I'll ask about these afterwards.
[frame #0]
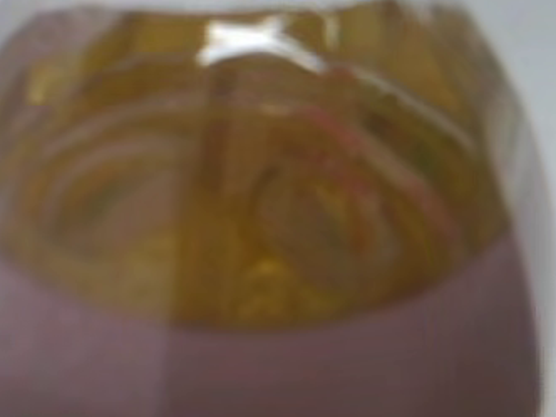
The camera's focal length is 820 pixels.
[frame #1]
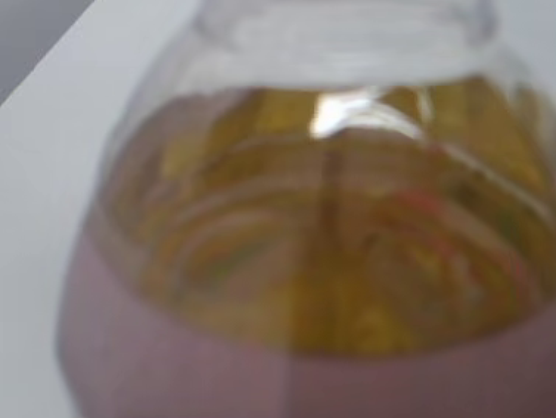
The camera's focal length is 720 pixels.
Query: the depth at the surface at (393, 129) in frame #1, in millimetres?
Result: 354
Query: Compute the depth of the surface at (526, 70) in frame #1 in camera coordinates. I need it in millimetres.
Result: 351
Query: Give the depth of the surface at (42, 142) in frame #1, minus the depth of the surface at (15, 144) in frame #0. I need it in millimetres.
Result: 112
